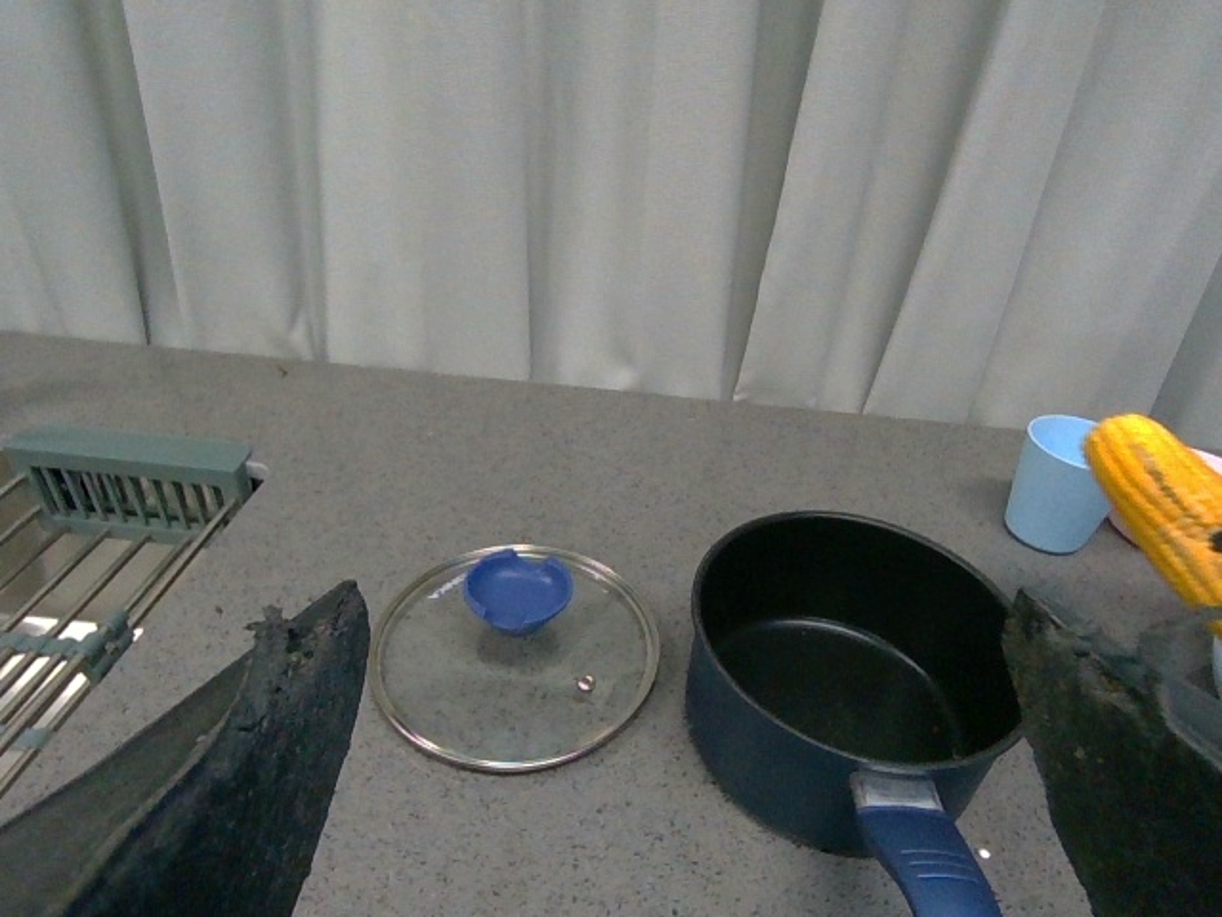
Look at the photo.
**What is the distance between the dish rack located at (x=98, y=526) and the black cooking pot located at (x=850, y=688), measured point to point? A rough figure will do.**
60 centimeters

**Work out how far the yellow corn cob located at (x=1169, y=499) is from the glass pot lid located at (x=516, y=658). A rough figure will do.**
34 centimeters

